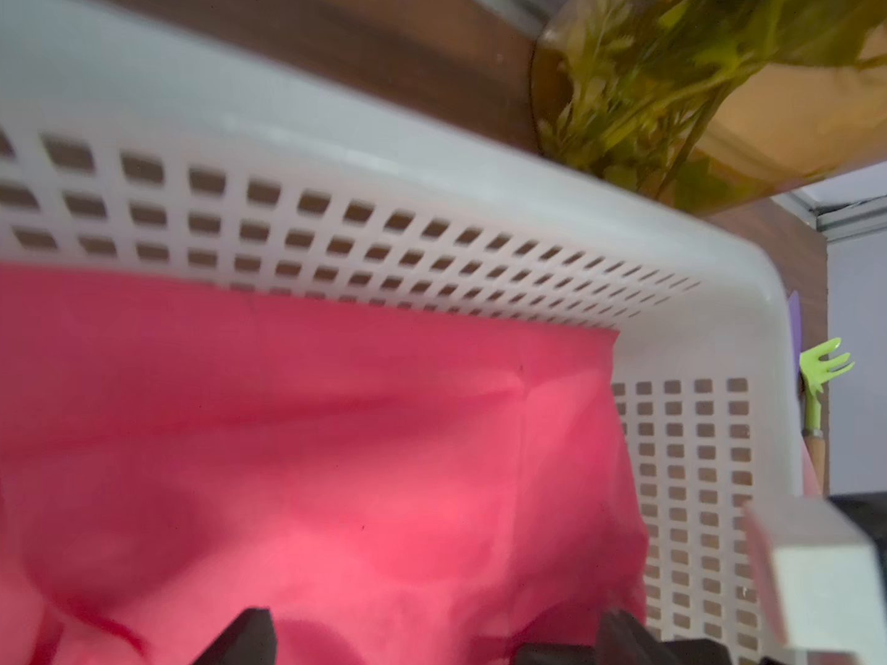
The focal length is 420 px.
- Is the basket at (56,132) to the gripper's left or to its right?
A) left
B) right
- A
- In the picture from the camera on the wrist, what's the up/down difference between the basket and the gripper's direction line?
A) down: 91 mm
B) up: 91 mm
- B
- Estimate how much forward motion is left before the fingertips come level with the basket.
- 20 mm.
